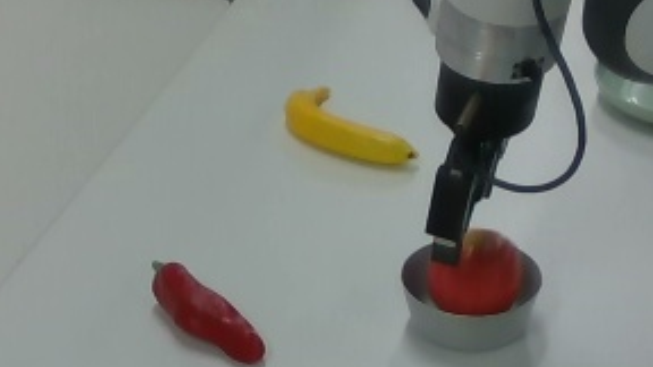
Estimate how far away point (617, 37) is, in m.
0.843
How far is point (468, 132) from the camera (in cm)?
101.1
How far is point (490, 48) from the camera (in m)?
0.950
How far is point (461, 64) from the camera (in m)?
0.971
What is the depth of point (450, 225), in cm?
103.7
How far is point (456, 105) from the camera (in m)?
1.004
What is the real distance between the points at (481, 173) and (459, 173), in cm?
4.4
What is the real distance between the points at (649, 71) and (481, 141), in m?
0.178
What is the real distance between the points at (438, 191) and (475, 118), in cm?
5.9
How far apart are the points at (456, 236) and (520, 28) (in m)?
0.169
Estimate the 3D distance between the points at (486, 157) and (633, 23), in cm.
22.2
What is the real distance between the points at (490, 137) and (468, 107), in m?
0.030
